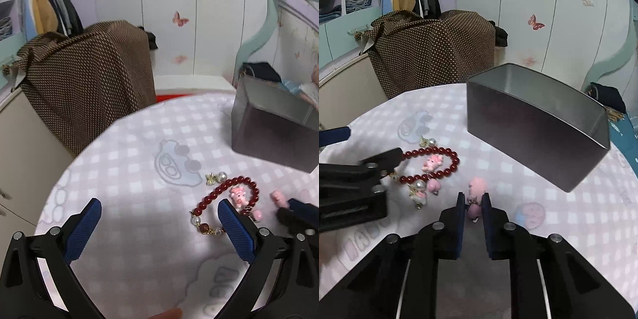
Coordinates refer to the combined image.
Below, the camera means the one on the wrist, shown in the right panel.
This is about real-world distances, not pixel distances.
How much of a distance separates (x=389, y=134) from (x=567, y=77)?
4.266ft

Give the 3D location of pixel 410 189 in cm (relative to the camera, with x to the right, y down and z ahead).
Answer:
(-6.3, 2.8, 12.9)

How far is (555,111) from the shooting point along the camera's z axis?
0.182 meters

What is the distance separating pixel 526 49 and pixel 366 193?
1.276 m

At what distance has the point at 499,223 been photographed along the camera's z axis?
8.4 cm

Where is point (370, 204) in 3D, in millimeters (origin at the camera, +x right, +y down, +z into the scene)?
(-66, 28, 73)

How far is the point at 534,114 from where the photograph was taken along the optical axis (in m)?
0.109

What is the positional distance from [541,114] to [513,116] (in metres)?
0.027

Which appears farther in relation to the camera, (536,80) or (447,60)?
(447,60)

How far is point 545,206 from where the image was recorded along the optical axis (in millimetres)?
127

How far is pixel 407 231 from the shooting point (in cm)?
10.8

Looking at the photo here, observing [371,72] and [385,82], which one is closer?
[371,72]

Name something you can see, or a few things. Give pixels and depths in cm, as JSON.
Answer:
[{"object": "tablecloth", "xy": [558, 216], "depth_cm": 12.1}]

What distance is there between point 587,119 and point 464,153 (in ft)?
0.532

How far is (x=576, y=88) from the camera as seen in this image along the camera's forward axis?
0.973 meters

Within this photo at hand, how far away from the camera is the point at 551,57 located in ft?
2.851

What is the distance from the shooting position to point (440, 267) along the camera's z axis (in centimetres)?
9.3

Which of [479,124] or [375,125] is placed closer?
[479,124]
